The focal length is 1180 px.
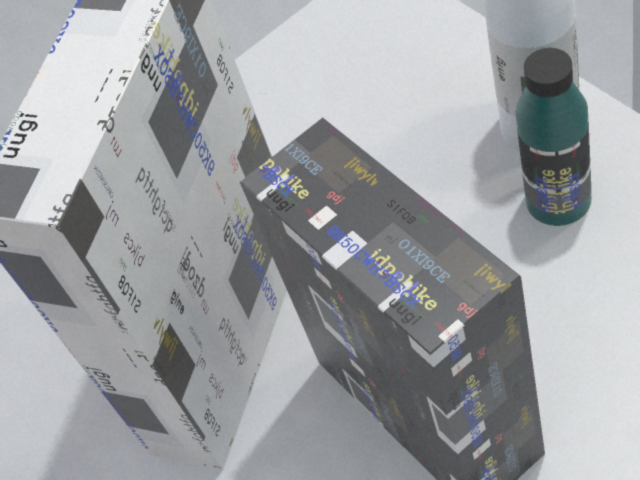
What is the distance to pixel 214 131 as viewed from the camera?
0.71 m

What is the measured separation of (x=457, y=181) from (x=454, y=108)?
0.07 m

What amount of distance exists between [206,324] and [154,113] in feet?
0.51

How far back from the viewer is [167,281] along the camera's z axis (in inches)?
26.50

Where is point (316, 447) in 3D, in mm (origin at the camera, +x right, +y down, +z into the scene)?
(-2, 137, 781)

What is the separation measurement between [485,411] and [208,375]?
7.43 inches

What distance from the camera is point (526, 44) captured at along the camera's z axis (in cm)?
78.3

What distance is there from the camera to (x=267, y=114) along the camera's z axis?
37.71 inches

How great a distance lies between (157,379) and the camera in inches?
26.91

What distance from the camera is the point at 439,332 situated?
568 millimetres

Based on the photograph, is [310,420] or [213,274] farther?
[310,420]

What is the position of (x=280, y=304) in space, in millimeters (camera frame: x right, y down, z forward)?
(-28, 46, 847)

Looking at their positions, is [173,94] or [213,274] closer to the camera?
[173,94]

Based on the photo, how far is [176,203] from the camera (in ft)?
2.20

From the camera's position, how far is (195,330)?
71.7 centimetres

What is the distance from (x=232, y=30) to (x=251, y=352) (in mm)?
1571

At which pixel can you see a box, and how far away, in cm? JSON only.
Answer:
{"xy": [402, 307], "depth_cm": 58.0}

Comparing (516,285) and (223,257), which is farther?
(223,257)
